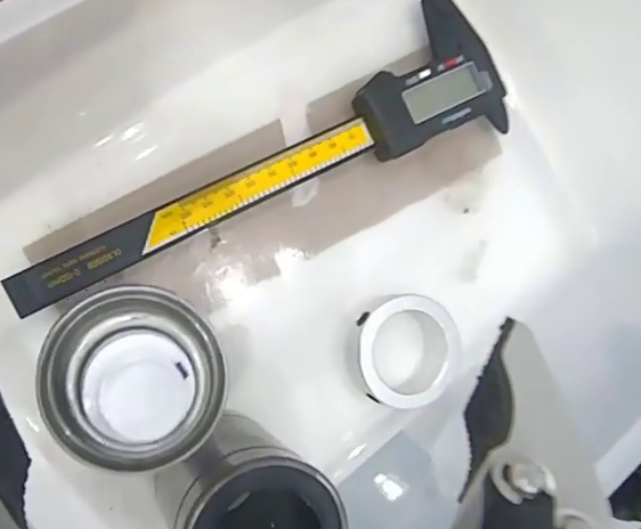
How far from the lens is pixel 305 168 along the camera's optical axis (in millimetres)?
231

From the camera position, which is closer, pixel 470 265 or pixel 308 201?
pixel 308 201

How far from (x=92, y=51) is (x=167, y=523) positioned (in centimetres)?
18.2

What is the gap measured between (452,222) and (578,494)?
18.6cm

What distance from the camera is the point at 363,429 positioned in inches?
9.54

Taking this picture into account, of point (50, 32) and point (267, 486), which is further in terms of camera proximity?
point (267, 486)

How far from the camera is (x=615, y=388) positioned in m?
0.202

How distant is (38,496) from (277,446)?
10.1 centimetres

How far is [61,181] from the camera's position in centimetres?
20.0

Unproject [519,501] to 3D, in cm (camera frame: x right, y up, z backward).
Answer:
(3.1, -3.7, -8.6)

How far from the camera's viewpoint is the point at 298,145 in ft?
0.760

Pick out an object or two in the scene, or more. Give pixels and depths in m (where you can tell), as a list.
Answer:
- small white ring (406, 353)
- steel ring bearing (127, 377)
- digital caliper (286, 170): 0.228 m

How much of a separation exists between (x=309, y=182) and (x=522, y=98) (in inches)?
4.98

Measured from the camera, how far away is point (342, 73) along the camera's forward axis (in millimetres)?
252

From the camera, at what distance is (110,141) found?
209 millimetres

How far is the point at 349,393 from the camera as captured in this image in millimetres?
241

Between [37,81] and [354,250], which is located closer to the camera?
[37,81]

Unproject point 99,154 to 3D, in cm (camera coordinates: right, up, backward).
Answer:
(-8.6, 4.3, -20.7)
